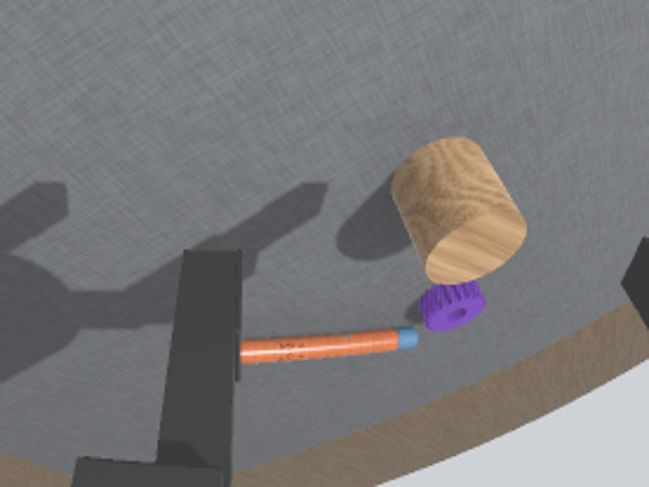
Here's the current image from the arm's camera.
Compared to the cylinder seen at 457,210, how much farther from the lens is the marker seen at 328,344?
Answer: 12.3 centimetres farther.
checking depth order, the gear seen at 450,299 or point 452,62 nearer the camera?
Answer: Point 452,62 is in front.
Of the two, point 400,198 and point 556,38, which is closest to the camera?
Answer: point 556,38
